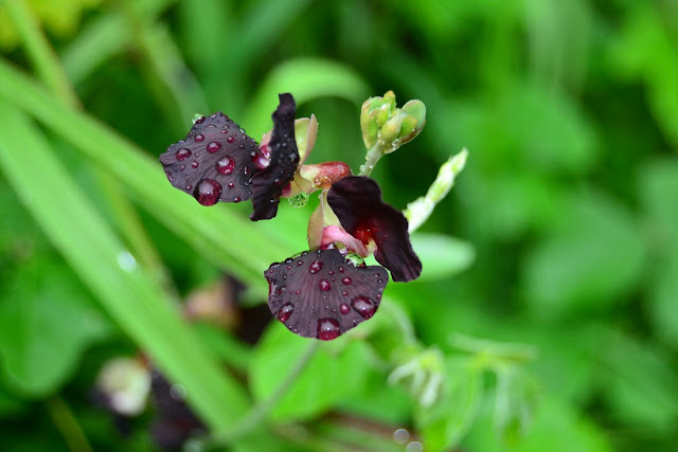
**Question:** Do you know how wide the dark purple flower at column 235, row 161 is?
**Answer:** 1.6 cm

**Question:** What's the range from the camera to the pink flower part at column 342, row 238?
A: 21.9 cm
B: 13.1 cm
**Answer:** B

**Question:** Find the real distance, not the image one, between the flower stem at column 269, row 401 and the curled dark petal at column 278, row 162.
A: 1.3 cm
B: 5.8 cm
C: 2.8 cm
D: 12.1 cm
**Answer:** B

